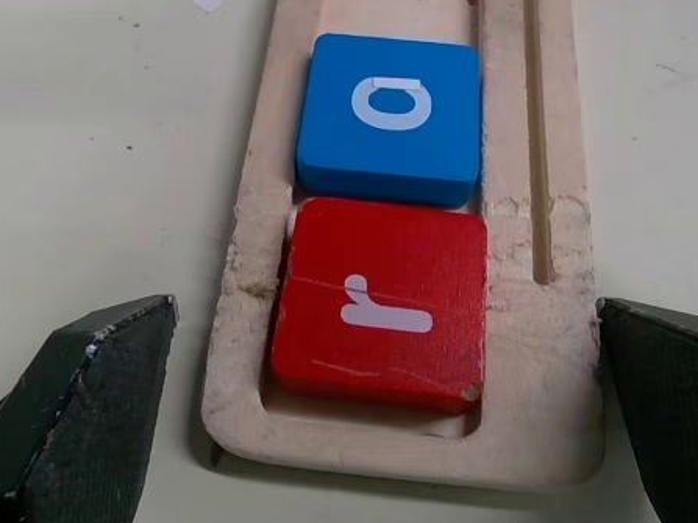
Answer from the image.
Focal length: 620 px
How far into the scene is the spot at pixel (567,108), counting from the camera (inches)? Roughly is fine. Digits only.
5
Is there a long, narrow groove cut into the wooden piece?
Yes, a narrow groove runs along its right side.
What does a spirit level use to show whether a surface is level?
It uses an air bubble in a small tube of liquid, which sits in the middle when the surface is level.
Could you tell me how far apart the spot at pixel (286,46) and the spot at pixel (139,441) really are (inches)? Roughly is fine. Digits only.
3
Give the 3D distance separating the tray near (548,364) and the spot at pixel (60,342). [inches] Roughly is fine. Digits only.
3
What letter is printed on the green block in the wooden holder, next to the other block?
No block is green; they're red and blue.
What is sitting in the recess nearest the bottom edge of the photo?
A red block with a white letter r
